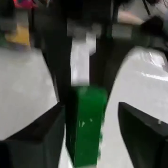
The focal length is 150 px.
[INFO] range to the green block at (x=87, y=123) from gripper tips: 1.3 cm
